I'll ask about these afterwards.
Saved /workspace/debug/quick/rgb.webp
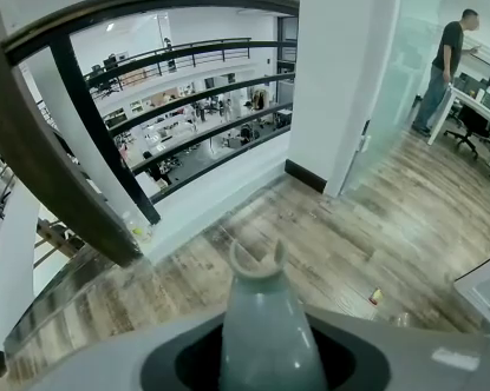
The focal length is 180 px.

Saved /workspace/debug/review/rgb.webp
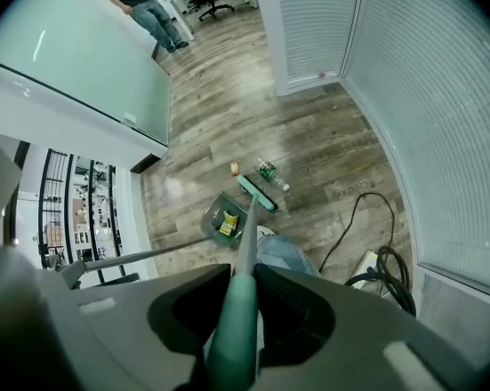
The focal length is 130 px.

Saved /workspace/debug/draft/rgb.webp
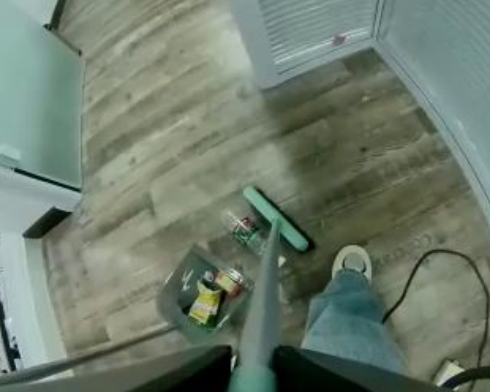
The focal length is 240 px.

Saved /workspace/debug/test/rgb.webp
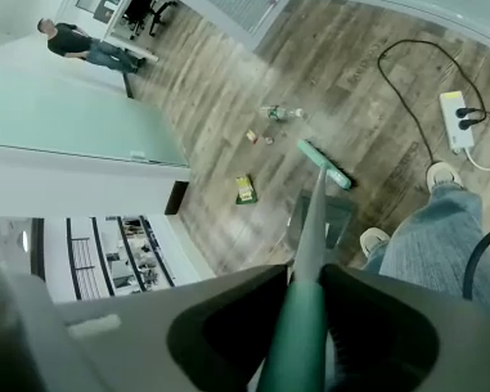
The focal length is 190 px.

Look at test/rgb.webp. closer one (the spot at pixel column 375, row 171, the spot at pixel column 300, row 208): The spot at pixel column 375, row 171
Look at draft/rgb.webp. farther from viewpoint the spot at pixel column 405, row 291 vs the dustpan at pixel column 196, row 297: The dustpan at pixel column 196, row 297
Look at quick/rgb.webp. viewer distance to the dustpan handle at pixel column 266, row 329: 6.6 cm
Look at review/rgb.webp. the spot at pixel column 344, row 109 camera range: 62.6 cm
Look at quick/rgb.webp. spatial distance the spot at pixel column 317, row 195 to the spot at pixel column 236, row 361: 107.9 cm
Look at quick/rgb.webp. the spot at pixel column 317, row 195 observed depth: 103.9 cm
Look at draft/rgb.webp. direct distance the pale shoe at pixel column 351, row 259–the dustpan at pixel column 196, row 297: 48.3 cm
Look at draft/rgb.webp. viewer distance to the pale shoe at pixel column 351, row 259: 60.0 cm
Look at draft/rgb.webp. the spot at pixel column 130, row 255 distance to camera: 81.2 cm
